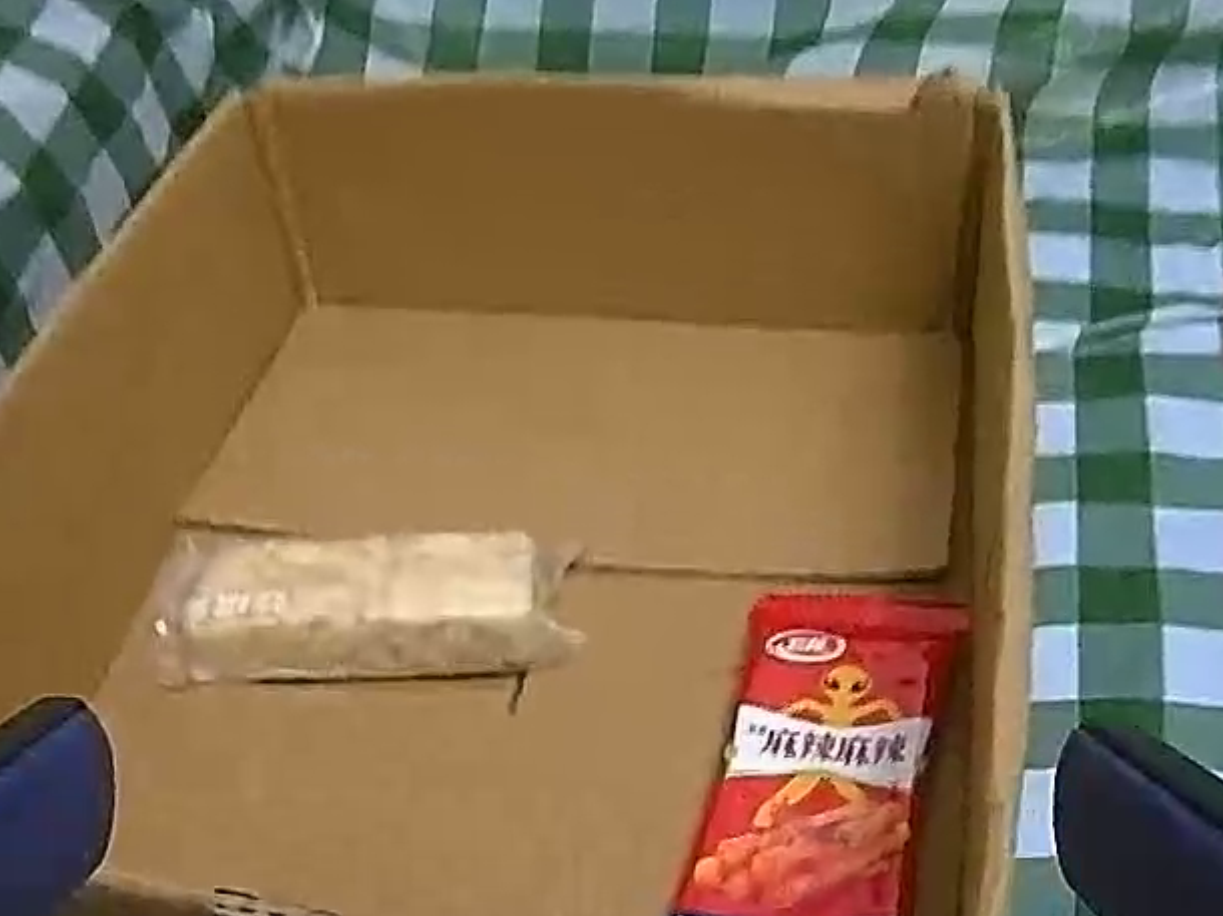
For the red snack packet to be centred across the width of the image, it must move to the left.
Centring the pale cracker pack horizontally in the photo means moving it to the right.
In this photo, the way the open cardboard box seen at (1003,472) must go, left or right, to reach the pale cracker pack is left.
